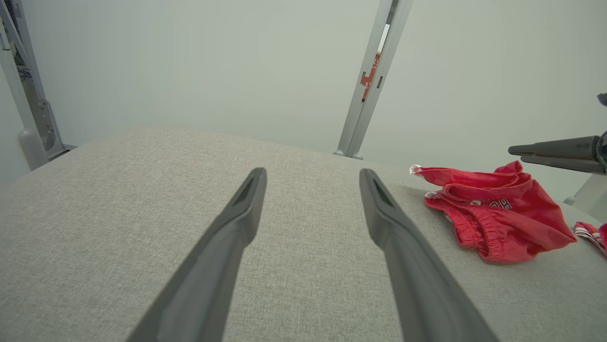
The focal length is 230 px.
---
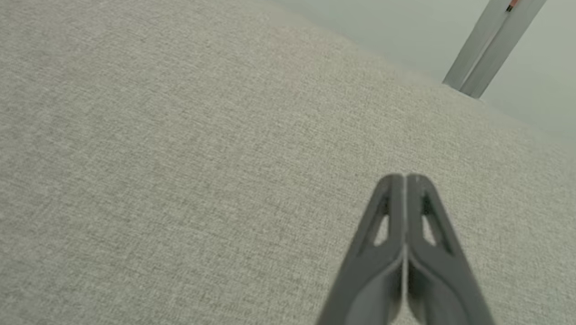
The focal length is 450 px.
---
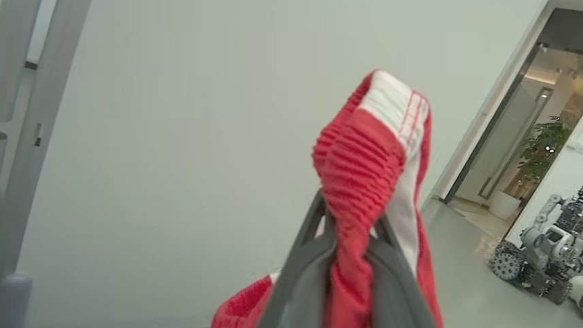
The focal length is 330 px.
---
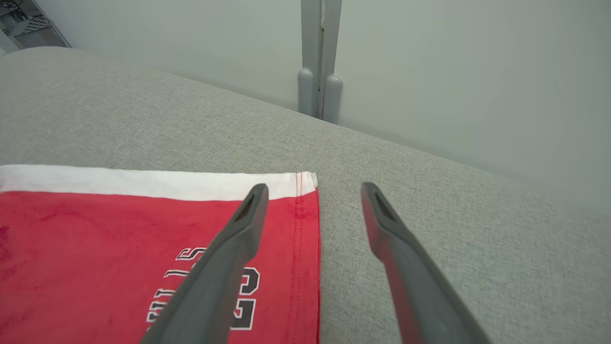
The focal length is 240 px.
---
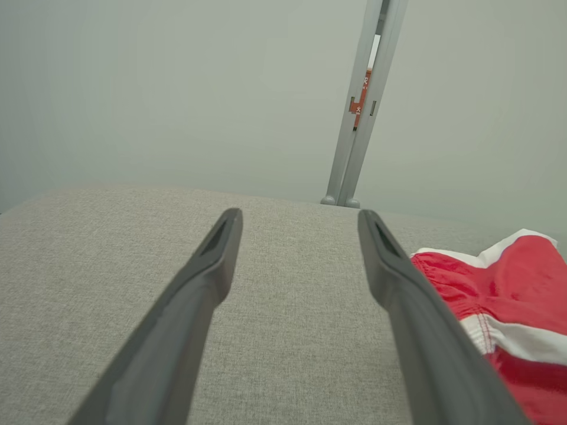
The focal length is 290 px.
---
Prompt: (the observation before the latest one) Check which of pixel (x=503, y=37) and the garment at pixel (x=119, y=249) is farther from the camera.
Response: Pixel (x=503, y=37) is the farther one.

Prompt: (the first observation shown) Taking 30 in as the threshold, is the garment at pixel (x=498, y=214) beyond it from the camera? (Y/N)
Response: N.

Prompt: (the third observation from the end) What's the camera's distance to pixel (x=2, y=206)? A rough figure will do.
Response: 20 in.

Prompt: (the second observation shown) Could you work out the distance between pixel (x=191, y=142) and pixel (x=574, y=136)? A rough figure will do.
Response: Close to 30 in.

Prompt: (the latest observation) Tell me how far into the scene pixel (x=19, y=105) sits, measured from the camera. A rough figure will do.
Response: Depth: 26 in.

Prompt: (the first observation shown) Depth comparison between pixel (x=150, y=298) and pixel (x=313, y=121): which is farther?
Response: Pixel (x=313, y=121) is more distant.

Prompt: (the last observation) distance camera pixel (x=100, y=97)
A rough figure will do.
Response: It's 26 in away.

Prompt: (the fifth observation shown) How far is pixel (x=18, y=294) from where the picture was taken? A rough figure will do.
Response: That's 9 in.

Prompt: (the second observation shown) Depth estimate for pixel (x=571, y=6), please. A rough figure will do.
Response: Estimated at 24 in.

